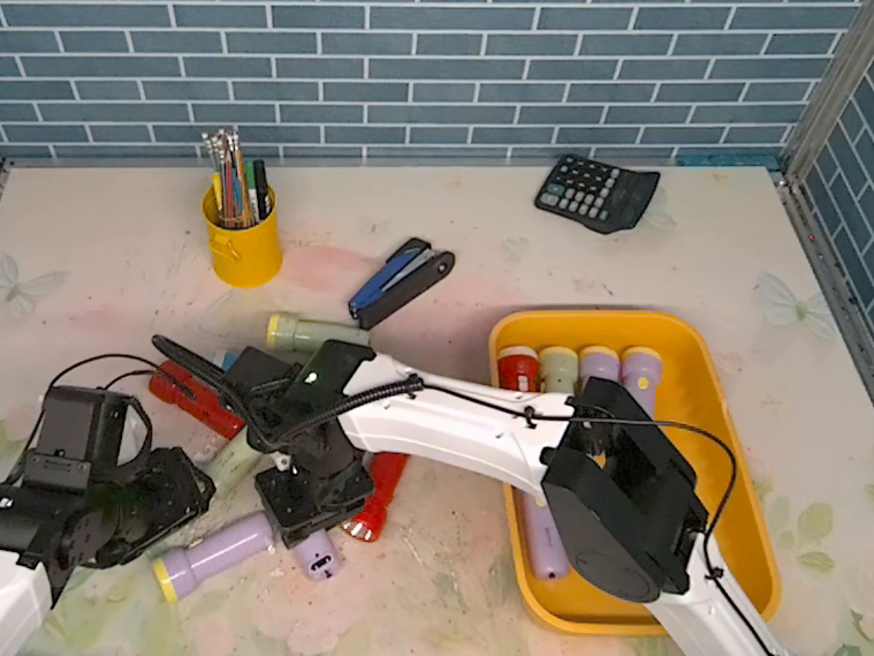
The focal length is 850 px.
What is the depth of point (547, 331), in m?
1.007
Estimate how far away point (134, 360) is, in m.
0.696
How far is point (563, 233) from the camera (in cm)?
117.0
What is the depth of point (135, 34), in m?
1.114
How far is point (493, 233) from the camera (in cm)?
117.1
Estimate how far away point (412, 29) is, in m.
1.108
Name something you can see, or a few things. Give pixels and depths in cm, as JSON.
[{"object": "yellow pen holder cup", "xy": [245, 257], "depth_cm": 105.3}, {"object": "blue black stapler", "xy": [417, 264], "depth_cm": 109.3}, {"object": "pens in cup", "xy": [241, 195], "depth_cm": 105.4}, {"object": "black desk calculator", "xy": [602, 198], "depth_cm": 117.5}]
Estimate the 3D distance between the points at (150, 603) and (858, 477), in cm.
77.2
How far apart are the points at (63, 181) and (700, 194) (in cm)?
93.7
